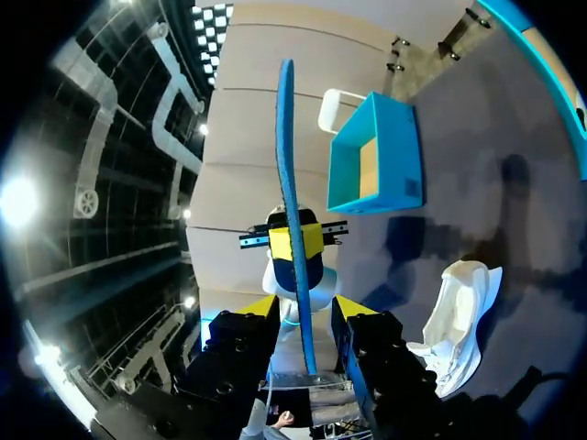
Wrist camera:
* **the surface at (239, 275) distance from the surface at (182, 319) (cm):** 533
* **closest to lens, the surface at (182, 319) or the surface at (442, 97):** surface at (442, 97)
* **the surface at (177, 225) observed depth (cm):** 509
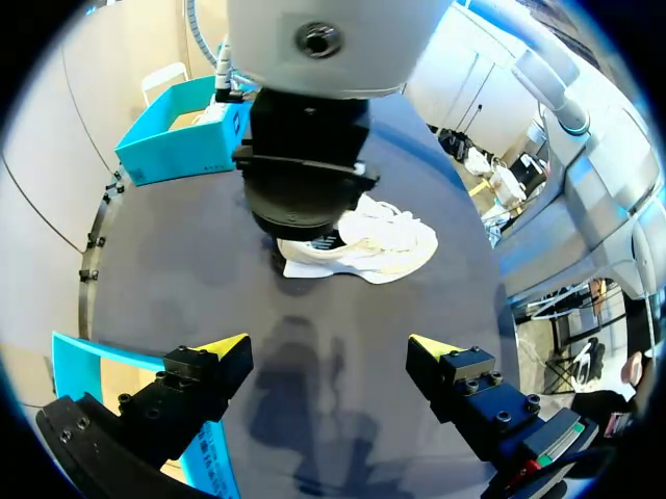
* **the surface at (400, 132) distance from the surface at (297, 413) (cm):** 79
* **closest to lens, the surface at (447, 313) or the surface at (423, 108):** surface at (447, 313)
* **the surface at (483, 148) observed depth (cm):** 208
